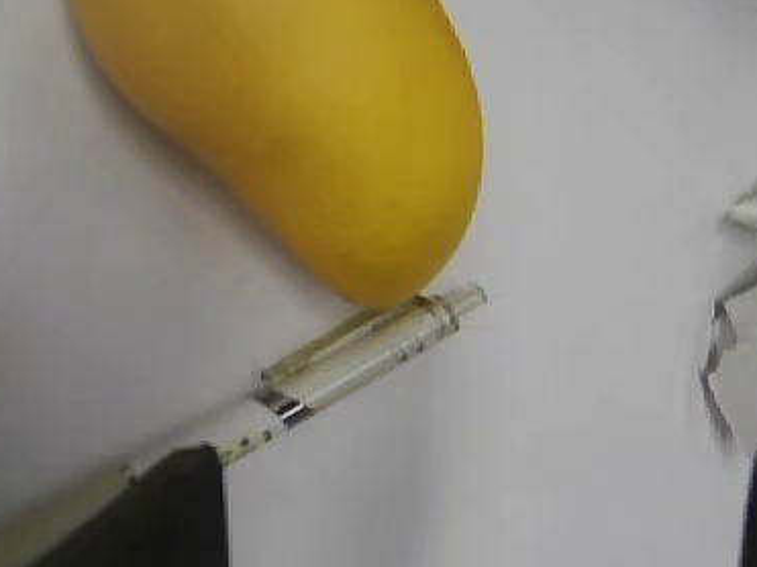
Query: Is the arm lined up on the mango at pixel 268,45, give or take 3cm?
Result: nope
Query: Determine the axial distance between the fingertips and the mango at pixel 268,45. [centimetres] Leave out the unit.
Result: 8.4
